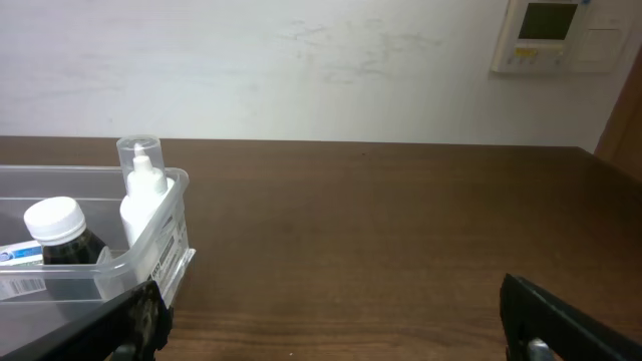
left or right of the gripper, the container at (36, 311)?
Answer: left
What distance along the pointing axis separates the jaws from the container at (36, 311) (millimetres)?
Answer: 86
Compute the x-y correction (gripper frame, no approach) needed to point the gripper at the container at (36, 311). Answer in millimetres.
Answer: left: 188, down: 98
